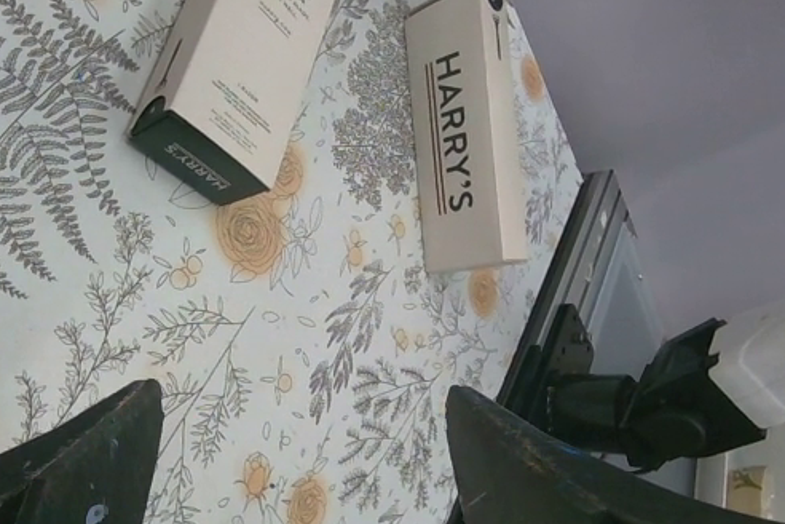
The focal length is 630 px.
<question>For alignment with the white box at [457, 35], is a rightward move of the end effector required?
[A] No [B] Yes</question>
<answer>B</answer>
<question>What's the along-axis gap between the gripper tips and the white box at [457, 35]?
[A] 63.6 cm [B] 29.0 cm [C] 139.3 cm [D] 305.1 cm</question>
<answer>B</answer>
